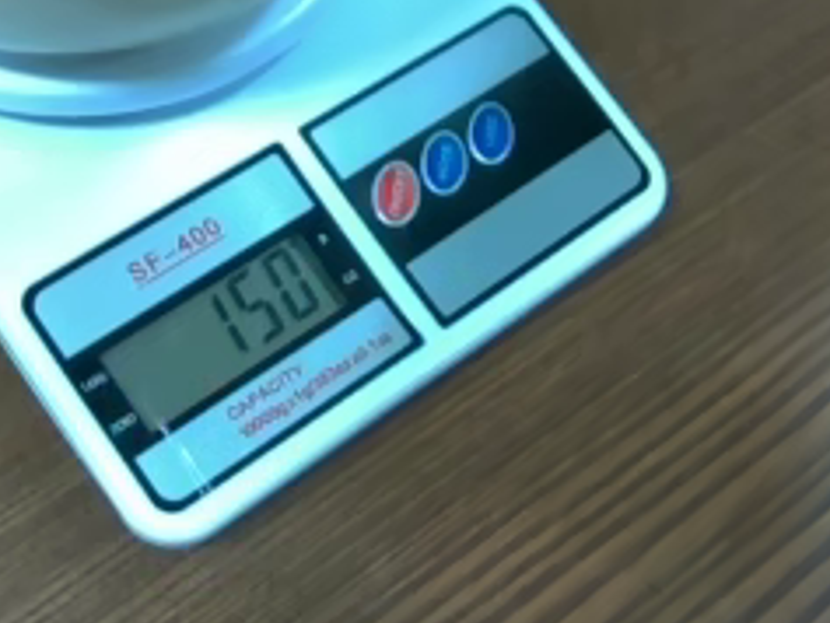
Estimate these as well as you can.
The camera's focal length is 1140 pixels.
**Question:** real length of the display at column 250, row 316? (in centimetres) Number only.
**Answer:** 5.1

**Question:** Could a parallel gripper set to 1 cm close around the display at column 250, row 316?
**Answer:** no

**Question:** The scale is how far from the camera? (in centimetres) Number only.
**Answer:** 24.9

